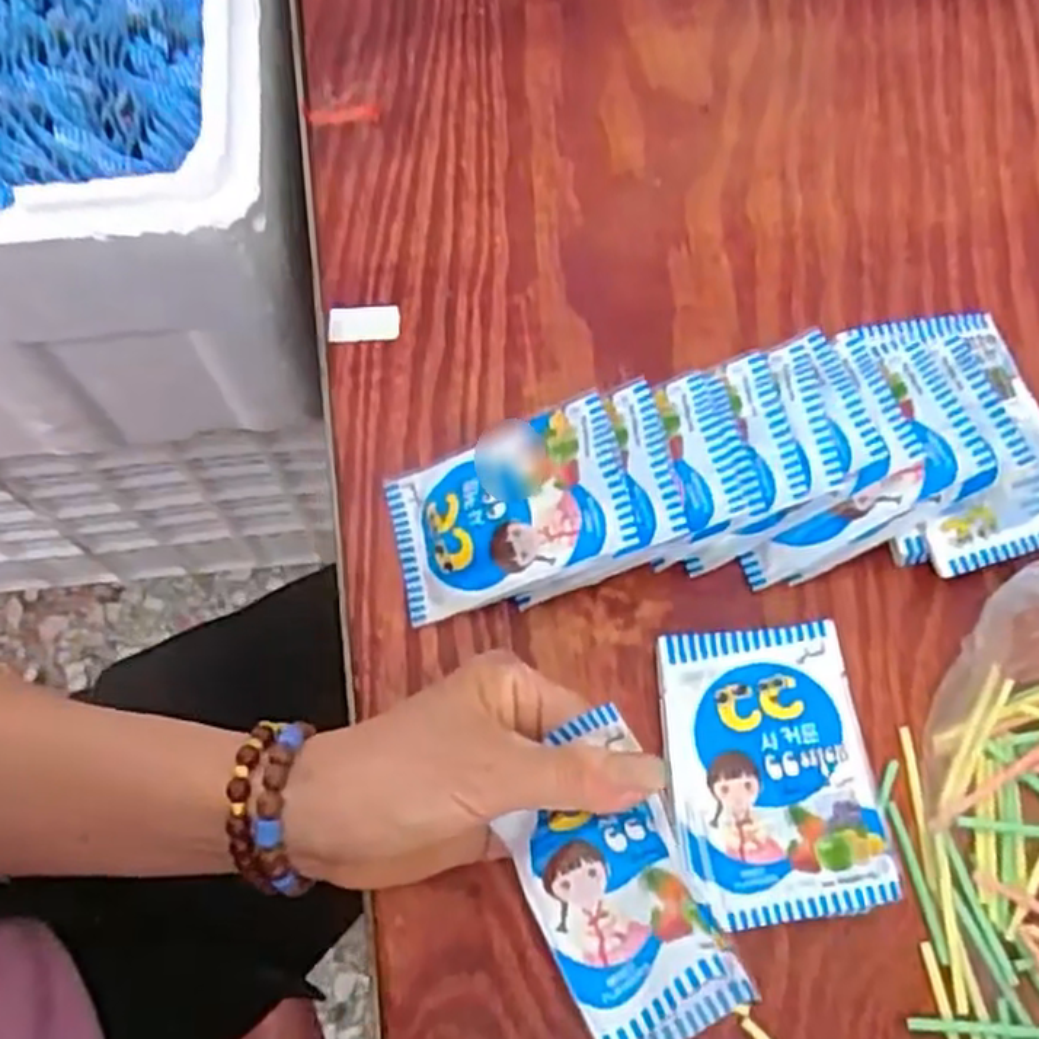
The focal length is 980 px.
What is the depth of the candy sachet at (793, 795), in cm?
38.0
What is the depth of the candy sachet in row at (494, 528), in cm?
40.2
